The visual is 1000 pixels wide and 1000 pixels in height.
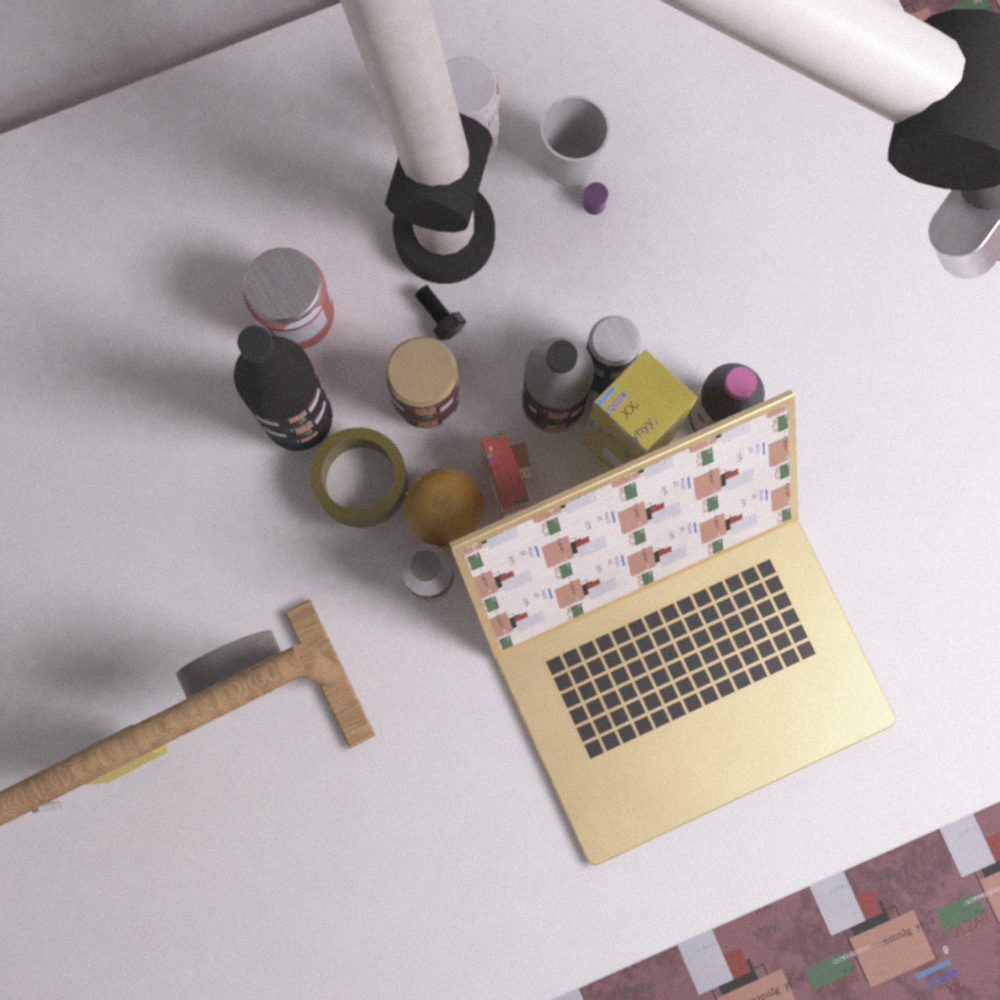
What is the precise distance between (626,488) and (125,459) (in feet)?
1.835

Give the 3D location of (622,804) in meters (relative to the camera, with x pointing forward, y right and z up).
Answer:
(1.517, 0.127, -0.315)

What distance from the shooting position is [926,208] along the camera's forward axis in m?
1.639

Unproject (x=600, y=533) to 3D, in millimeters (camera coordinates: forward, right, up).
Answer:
(1439, 99, -33)

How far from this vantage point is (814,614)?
1551 mm

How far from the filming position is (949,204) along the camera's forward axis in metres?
1.155

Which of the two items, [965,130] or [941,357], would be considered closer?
[965,130]

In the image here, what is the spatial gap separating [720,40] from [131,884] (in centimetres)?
112.8

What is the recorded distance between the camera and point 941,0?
2347 mm

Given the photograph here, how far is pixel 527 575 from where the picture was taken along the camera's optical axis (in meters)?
1.445

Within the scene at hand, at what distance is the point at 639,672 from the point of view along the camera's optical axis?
1.539m

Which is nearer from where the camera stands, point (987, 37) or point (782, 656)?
point (987, 37)

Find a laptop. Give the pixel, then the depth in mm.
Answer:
(672, 632), 1546 mm

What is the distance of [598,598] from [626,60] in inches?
24.37

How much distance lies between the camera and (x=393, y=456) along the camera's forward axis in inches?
60.60

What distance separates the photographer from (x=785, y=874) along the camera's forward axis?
151.8 cm

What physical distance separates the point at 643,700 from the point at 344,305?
0.539 metres

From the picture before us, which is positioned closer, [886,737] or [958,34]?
[958,34]

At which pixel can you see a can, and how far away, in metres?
(423, 382), 1.489 metres
